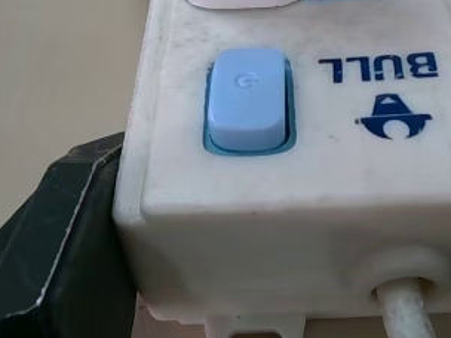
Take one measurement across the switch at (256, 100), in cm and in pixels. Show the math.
True size: about 1.1 cm
Edge pixels: (208, 100), (285, 100)
Apparent size = 285 - 208 = 77 px
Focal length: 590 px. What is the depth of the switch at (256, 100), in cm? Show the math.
Distance = focal length * true size / apparent size = 590 * 1.1 / 77 = 8.4 cm
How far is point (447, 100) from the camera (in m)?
0.09
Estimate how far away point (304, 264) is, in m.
0.08
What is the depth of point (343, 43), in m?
0.09
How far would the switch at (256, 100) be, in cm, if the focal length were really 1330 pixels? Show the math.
Distance = focal length * true size / apparent size = 1330 * 1.1 / 77 = 19.0 cm
